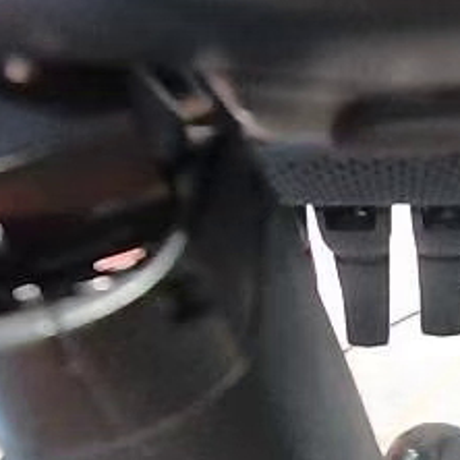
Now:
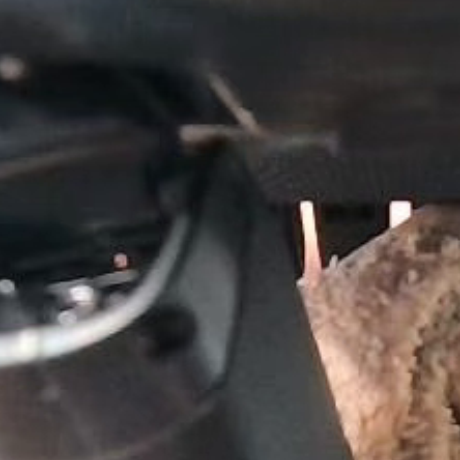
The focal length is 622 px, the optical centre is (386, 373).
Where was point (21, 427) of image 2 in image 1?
on the gripper
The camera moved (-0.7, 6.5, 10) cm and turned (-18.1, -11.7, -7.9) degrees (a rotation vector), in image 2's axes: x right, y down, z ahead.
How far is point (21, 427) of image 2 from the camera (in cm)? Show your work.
Match in image 1: it moves with the camera, so can't triangulate
Depth: about 5.5 cm
